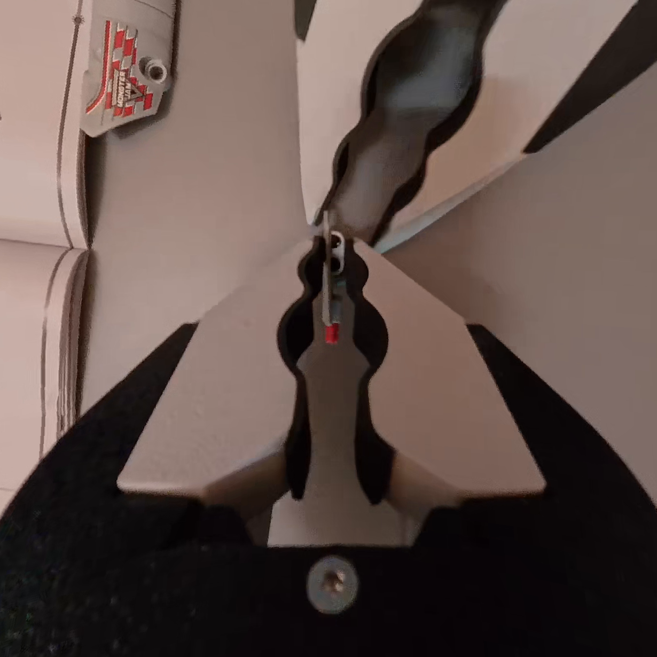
**i need the depth for the spot at (281, 524)**
7.3 inches

**Find the depth of the spot at (73, 84).**
5.5 inches

**Please report the distance between the lens and the spot at (70, 289).**
5.9 inches

**Estimate the distance that separates the spot at (483, 517) and the spot at (281, 524).**
5.5 inches

**Looking at this photo, what's the depth of the spot at (483, 517)?**
2.5 inches

